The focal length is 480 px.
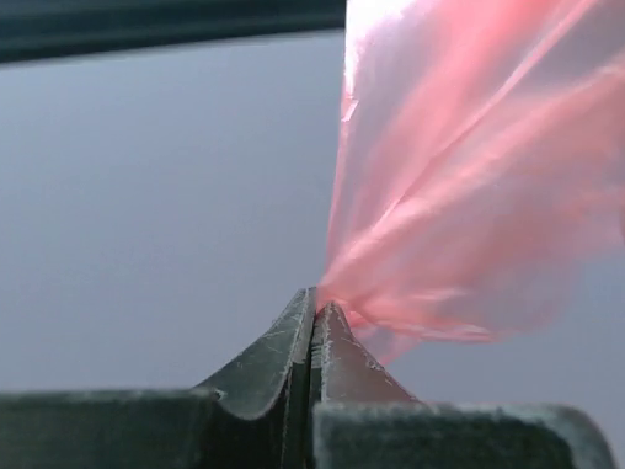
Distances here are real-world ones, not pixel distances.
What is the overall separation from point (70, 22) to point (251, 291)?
0.295 metres

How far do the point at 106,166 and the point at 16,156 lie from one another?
3.19 inches

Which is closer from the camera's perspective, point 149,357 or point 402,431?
point 402,431

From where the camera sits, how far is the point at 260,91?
484 mm

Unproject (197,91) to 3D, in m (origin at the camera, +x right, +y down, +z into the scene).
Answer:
(-0.113, -0.141, 0.480)

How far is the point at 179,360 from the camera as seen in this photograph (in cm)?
49.6

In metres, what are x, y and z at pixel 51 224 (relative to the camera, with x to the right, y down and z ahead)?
(-0.252, -0.010, 0.478)

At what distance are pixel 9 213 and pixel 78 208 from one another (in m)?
0.062

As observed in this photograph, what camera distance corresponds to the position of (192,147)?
48.5 centimetres

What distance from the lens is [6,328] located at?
18.80 inches

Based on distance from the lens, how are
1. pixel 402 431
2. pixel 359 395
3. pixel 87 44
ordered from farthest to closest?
pixel 87 44 → pixel 359 395 → pixel 402 431

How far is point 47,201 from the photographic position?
47.6 cm

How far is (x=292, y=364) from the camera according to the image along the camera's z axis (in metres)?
0.091

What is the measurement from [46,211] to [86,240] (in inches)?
1.83

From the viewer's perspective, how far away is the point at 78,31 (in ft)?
1.448

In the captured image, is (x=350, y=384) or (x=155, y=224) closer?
(x=350, y=384)

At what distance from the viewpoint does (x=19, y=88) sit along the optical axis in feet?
1.521

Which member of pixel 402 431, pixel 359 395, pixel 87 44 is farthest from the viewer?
pixel 87 44

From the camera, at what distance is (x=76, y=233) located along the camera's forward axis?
48.1 cm

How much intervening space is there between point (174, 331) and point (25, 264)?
0.507 ft

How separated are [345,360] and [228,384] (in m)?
0.024

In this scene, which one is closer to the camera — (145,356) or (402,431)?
(402,431)

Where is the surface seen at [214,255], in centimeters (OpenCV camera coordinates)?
(-9.8, 2.1, 49.2)
